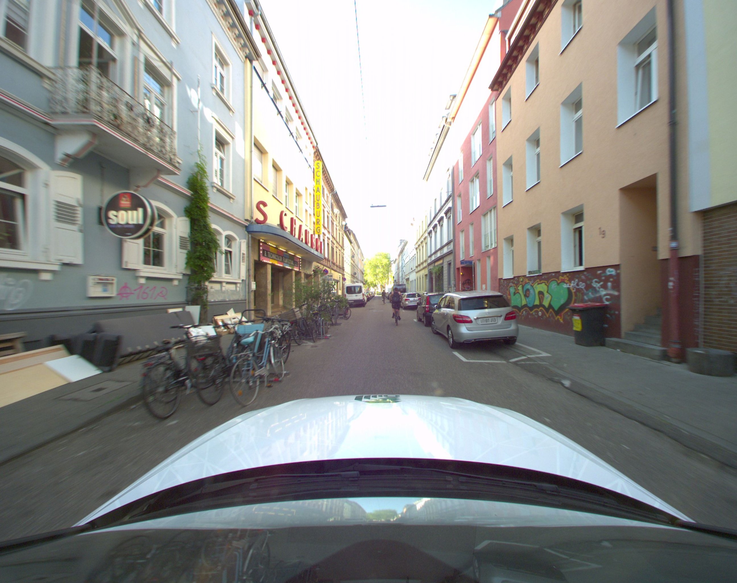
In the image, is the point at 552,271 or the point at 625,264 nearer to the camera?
the point at 625,264

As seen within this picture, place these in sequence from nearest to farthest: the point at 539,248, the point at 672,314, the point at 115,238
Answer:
the point at 672,314 < the point at 115,238 < the point at 539,248

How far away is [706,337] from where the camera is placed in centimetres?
493

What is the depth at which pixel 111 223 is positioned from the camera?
5822 mm

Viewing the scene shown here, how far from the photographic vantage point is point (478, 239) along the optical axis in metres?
16.3

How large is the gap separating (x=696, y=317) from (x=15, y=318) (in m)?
11.8

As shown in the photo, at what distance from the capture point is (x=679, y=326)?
5.26 metres

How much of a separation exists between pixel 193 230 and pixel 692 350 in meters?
12.2

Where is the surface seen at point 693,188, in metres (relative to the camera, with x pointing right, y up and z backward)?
(5.85, 1.83, -5.04)

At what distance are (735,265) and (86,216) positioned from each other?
1186 centimetres

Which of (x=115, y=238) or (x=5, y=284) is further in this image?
(x=115, y=238)

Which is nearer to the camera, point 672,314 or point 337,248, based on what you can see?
point 672,314

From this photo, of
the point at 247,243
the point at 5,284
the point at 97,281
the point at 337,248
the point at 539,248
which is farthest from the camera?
the point at 337,248

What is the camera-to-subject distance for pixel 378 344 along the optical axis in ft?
25.9

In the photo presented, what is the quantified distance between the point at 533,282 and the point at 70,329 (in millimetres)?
12822

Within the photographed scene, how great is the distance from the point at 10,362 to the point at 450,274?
22892 mm

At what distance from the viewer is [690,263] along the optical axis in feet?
16.8

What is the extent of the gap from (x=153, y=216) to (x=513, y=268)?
40.0ft

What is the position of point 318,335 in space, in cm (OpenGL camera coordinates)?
(-182, -148, -907)

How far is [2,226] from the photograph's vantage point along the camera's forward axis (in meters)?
4.64

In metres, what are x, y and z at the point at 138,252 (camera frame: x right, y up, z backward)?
(-5.79, 0.90, -6.78)

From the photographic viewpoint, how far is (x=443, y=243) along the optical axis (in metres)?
25.0

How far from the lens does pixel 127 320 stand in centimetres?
586
